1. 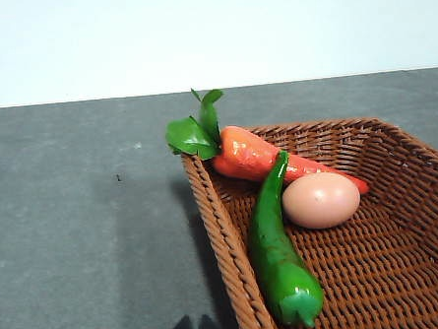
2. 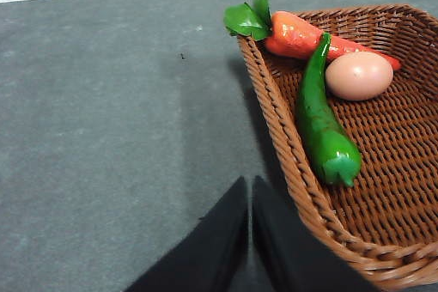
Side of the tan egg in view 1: right.
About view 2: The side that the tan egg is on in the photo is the right.
